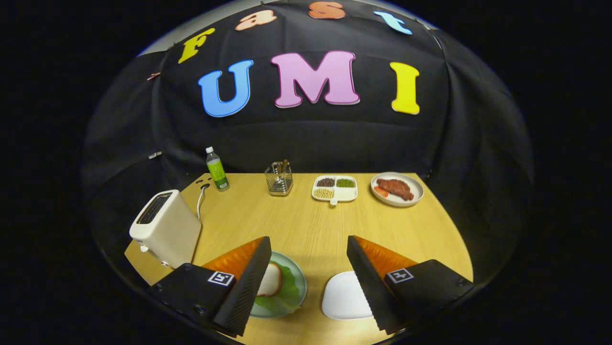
Q: what is distance of the spot at (245, 192) to the camera
Answer in cm.
A: 60.3
Q: Estimate the real-world distance between the spot at (366, 147) and the spot at (350, 209). Answer in cm.
A: 35.6
Q: Estimate the camera's range to the spot at (350, 209). Answer in cm.
A: 45.7
Q: Give me the depth of the spot at (367, 221). Answer in cm.
A: 40.2
Q: Now find how far the spot at (257, 74) is from the spot at (333, 273). Answer in cm.
A: 84.1
Q: How far is the spot at (365, 132) from me, looking through this camera? Answer in cm.
A: 61.8
Q: How far is the spot at (365, 132) from the spot at (367, 221)? Answer in cm.
A: 43.0
Q: Let me know the depth of the spot at (257, 74). Answer in cm.
A: 51.3
